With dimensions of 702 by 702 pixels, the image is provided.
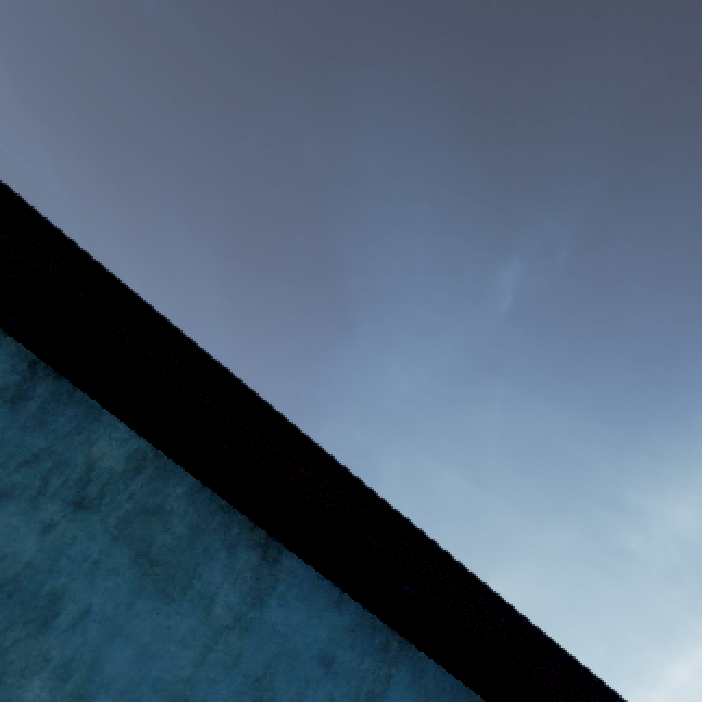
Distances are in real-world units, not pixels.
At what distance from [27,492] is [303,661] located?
82 centimetres

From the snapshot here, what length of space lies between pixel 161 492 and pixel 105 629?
345mm

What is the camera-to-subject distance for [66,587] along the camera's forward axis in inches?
65.0

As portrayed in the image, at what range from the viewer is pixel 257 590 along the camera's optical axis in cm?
185

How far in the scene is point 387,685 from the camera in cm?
193

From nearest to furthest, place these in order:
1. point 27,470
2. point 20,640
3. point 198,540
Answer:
point 20,640, point 27,470, point 198,540

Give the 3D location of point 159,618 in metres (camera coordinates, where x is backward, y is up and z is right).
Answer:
(-1.72, -0.67, -0.46)

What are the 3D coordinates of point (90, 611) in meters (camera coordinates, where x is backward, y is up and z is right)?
(-1.66, -0.62, -0.60)

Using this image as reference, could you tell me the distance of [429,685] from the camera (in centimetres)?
199

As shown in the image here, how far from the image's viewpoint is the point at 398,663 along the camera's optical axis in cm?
196

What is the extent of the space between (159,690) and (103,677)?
0.45ft

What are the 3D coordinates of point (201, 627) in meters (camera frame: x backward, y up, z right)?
(-1.76, -0.70, -0.37)

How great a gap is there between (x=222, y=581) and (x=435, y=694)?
73cm

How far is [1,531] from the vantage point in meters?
1.63

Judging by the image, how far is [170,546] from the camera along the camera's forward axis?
1784 millimetres

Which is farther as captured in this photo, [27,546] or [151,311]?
[151,311]

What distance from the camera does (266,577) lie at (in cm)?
187

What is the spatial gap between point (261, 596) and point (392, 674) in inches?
18.1

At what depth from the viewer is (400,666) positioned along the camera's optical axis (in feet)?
6.45

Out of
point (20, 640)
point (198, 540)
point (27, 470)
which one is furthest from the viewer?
point (198, 540)

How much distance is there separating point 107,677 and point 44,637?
0.17 meters

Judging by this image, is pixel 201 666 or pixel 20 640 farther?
pixel 201 666

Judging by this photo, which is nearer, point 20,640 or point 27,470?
point 20,640
